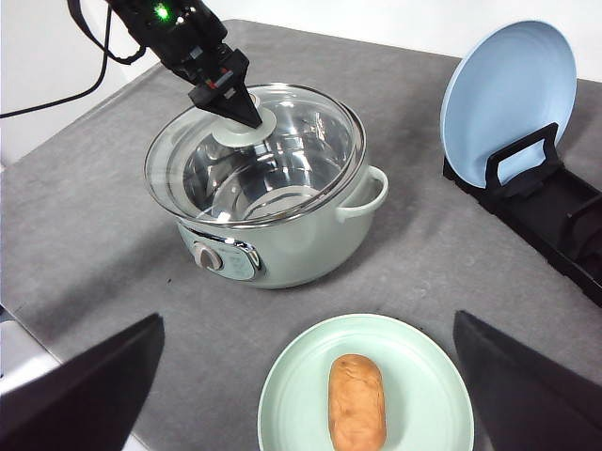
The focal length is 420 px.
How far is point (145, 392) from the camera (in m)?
0.11
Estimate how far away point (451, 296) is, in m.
0.49
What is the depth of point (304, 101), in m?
0.54
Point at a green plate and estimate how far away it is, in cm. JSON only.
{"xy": [427, 401], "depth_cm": 41.2}
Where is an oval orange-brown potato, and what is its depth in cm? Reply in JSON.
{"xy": [356, 395], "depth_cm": 38.0}
